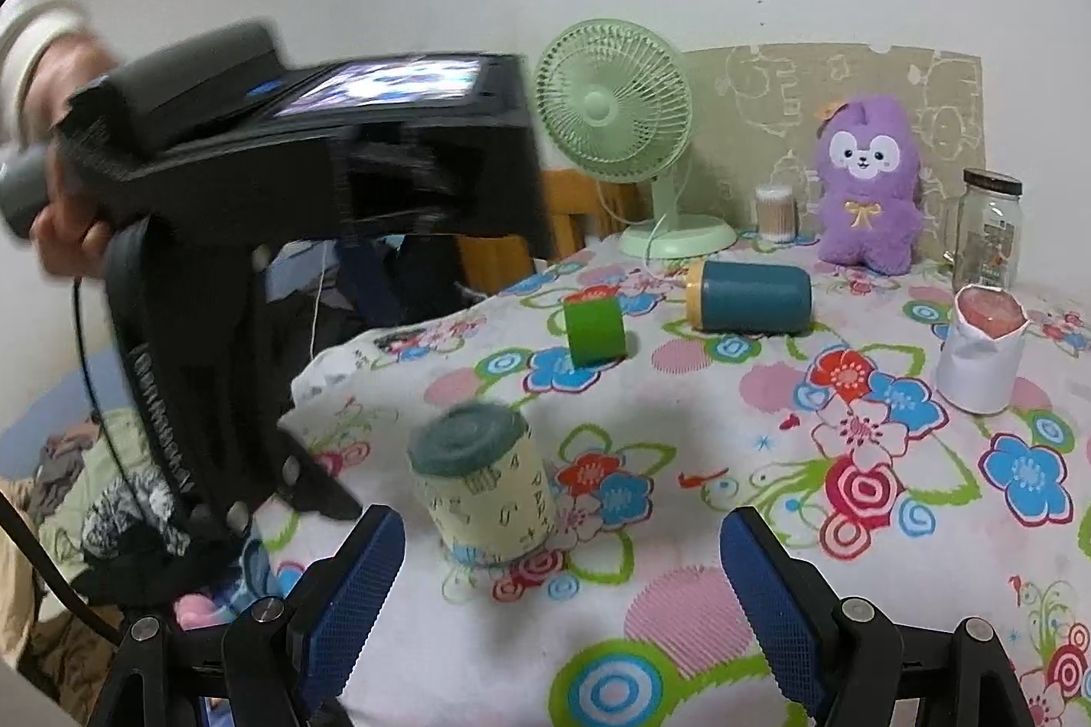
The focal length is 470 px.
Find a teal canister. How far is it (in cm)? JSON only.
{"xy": [747, 298], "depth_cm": 35.9}
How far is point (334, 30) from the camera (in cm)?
105.2
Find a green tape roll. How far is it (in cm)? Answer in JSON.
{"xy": [593, 322], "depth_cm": 36.5}
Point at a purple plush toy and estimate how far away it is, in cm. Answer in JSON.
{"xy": [866, 187], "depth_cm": 40.8}
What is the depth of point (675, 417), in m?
0.306
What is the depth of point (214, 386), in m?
0.096
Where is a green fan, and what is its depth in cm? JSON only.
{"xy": [613, 95], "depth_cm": 45.2}
